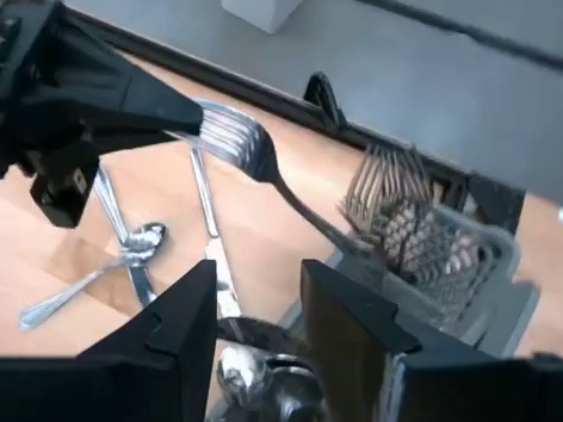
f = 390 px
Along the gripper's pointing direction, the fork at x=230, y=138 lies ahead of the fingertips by 82 mm.
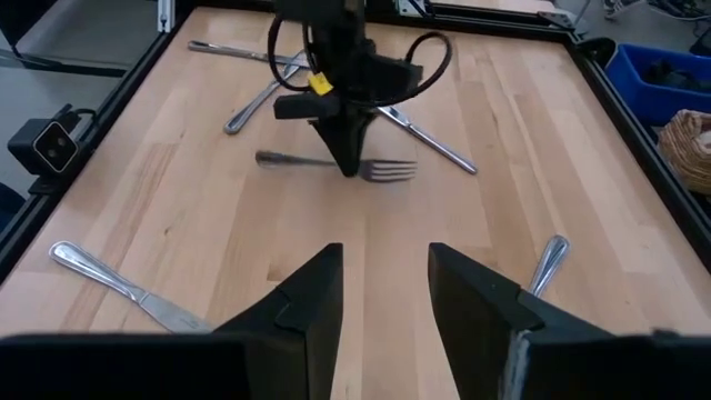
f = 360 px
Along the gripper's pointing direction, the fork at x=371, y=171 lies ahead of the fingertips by 334 mm.
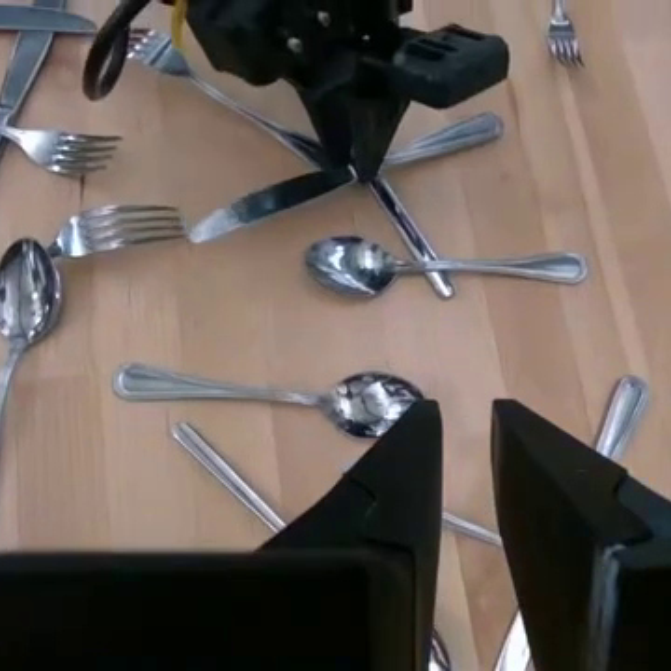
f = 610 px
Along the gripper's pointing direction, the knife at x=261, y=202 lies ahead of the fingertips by 293 mm.
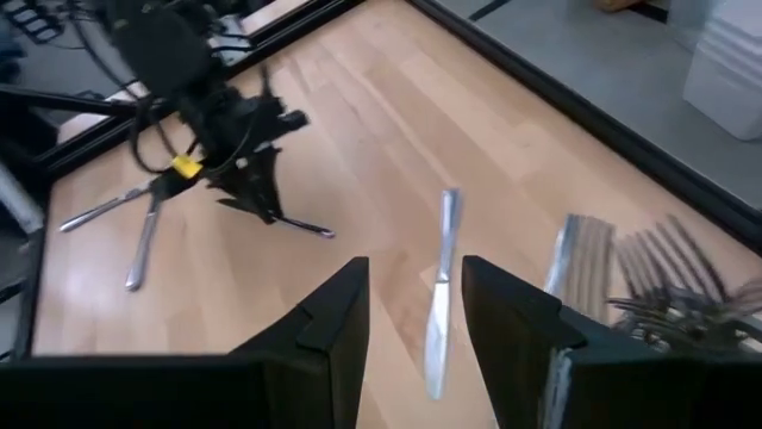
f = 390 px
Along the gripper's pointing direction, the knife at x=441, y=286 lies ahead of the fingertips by 232 mm.
